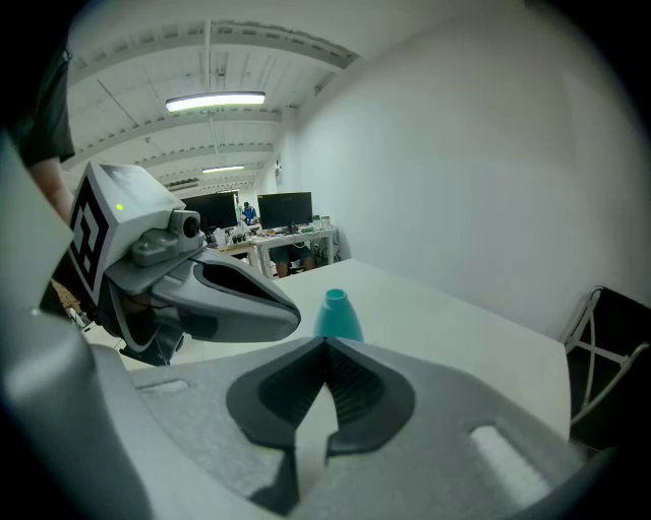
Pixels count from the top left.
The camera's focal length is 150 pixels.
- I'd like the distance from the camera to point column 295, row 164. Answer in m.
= 2.20
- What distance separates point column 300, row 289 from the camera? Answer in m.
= 0.46
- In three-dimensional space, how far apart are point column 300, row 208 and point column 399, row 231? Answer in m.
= 1.04
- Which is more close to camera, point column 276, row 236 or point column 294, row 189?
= point column 276, row 236
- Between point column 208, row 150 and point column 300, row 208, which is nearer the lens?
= point column 300, row 208
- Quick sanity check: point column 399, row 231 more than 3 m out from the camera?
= no
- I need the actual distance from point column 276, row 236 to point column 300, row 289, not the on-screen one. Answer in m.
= 1.15
